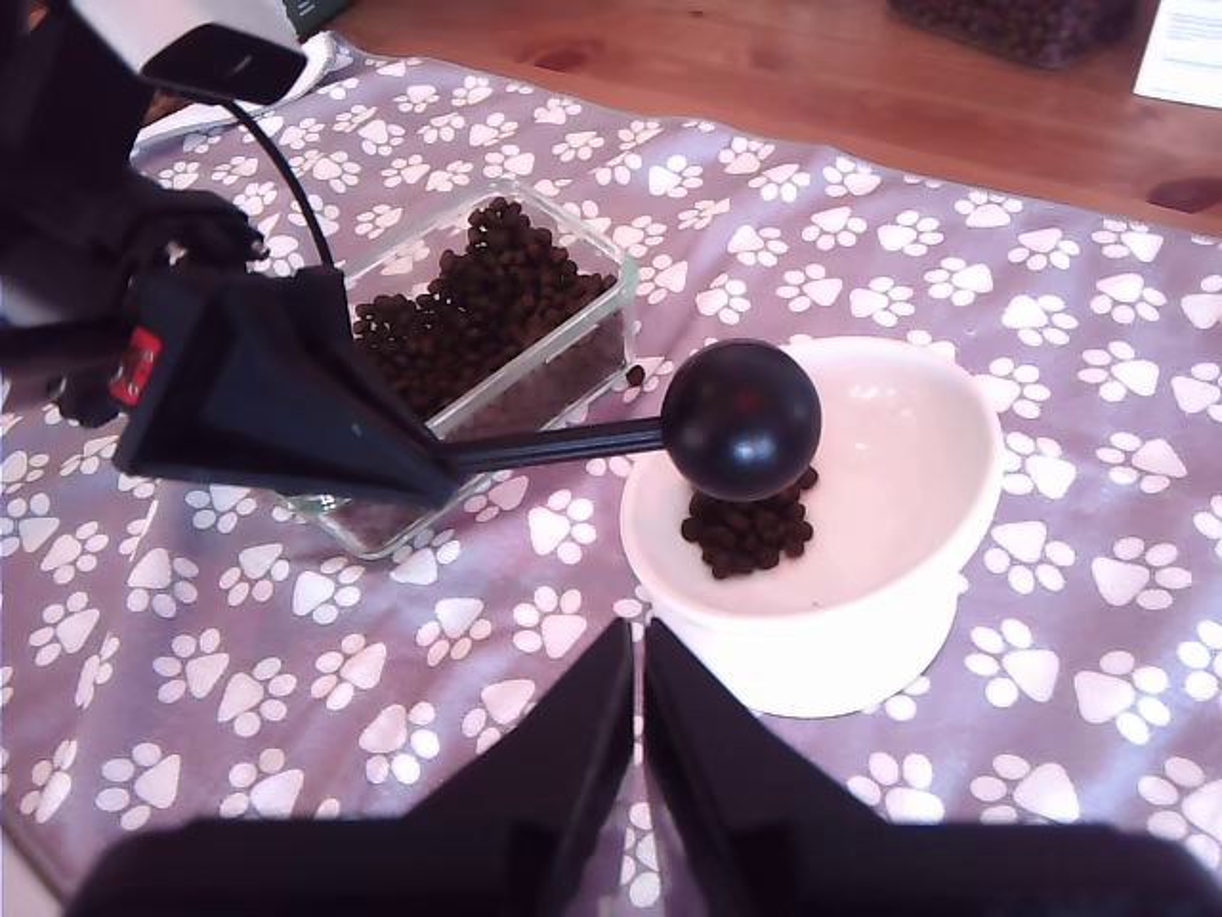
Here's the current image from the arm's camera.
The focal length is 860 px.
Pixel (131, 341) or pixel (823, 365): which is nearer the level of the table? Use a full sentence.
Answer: The one that's lower is pixel (823, 365).
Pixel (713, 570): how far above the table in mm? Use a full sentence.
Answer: Relative to the table, the height of pixel (713, 570) is 39 millimeters.
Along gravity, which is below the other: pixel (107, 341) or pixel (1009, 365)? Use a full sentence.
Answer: The one that's lower is pixel (1009, 365).
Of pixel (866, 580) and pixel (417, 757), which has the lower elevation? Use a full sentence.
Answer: The one that's lower is pixel (417, 757).
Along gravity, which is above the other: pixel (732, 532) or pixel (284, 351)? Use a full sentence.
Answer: The one that's higher is pixel (284, 351).
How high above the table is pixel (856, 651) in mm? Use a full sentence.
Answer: Pixel (856, 651) is 24 millimeters above the table.
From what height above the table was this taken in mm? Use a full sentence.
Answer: The lens's height over the table is 312 millimeters.
